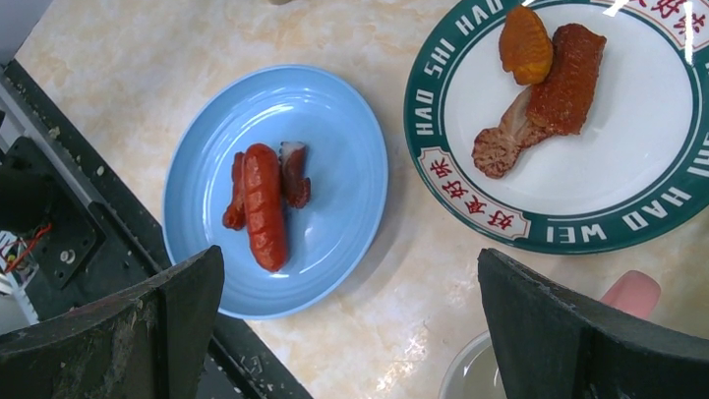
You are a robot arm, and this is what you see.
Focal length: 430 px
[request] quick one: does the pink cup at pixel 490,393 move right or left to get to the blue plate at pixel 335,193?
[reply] Left
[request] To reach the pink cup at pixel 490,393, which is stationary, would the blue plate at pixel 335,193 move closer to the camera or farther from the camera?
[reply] Closer
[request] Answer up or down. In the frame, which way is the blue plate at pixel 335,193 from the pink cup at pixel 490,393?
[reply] Up
